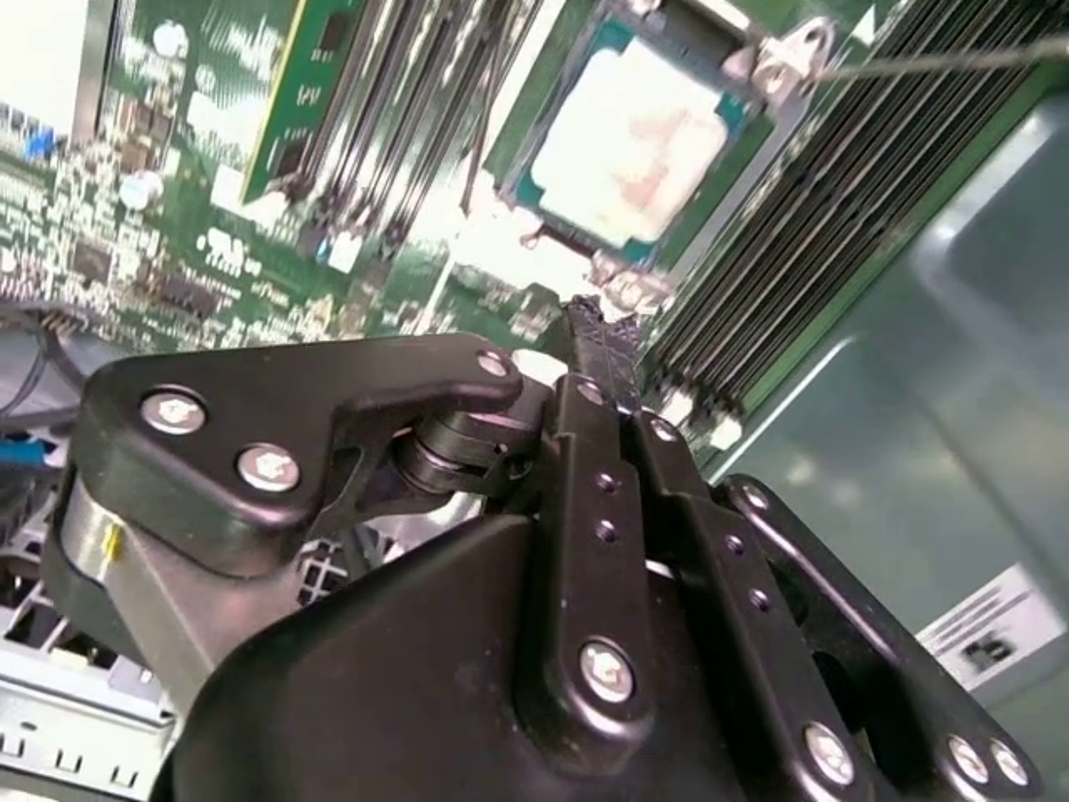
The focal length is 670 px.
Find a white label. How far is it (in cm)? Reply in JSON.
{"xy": [987, 619], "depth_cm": 13.4}
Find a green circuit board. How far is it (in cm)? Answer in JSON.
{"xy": [201, 251], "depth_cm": 21.0}
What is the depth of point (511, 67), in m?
0.17
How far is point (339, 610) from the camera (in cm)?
6.4
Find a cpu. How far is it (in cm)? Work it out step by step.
Position in the image: (642, 136)
Opposite edges: (581, 227), (678, 68)
Span in the image = √((678 − 581)² + (227 − 68)²) = 186 px
Physical span ≈ 4.8 cm
Distance from the camera = focal length × physical span / span in the image = 670 × 4.8 / 186 = 17.3 cm
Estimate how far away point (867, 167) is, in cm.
18.7
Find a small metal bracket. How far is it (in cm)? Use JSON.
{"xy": [775, 59], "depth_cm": 17.0}
